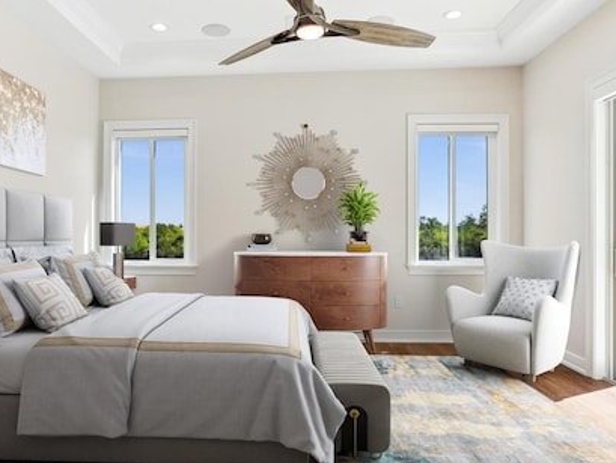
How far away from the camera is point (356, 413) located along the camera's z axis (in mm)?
2117

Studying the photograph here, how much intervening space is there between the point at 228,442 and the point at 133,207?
3528mm

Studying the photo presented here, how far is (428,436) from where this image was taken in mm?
2490

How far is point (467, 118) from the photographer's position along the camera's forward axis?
4855 mm

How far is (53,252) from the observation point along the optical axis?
10.8 feet

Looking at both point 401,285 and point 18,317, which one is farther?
point 401,285

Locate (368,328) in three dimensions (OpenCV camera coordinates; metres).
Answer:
(0.53, 0.87, 4.21)

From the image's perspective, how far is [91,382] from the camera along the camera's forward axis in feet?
6.27

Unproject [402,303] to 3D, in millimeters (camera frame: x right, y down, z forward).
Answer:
(948, 739, 4818)

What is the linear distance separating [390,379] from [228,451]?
175 cm

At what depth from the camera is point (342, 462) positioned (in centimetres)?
217

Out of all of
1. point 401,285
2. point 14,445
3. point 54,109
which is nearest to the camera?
point 14,445

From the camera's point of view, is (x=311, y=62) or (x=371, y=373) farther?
(x=311, y=62)

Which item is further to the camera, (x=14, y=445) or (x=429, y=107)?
(x=429, y=107)

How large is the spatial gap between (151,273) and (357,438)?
3.28 meters

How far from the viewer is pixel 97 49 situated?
13.2ft

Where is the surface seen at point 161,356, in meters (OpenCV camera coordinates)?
(-0.64, 0.54, 1.96)

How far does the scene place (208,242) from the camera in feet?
15.7

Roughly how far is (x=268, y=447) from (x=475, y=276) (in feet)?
11.2

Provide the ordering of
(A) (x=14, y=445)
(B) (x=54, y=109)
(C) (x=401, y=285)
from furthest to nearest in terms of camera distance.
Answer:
(C) (x=401, y=285), (B) (x=54, y=109), (A) (x=14, y=445)

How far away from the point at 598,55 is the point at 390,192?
77.0 inches

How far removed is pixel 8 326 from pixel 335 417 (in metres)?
1.65

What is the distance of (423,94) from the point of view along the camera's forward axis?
4.85 meters
